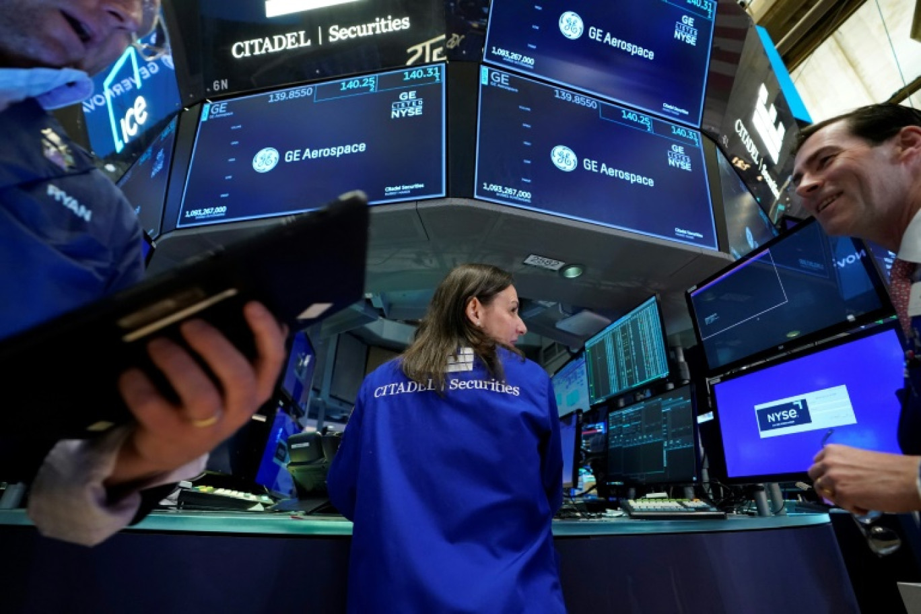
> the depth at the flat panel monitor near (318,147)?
roughly 2.57 m
